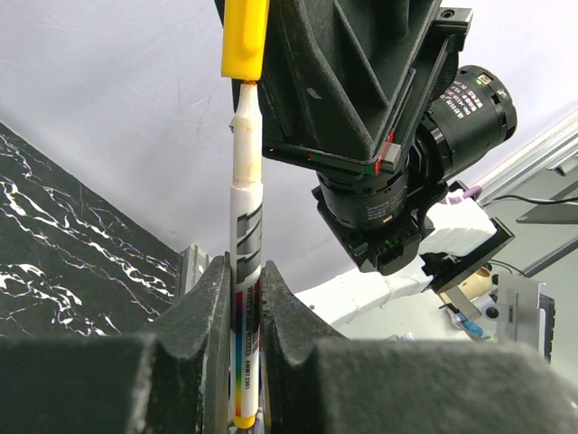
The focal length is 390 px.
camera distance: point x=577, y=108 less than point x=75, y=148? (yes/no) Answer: no
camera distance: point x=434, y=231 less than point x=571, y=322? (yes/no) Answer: yes
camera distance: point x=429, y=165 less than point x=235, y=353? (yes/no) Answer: no
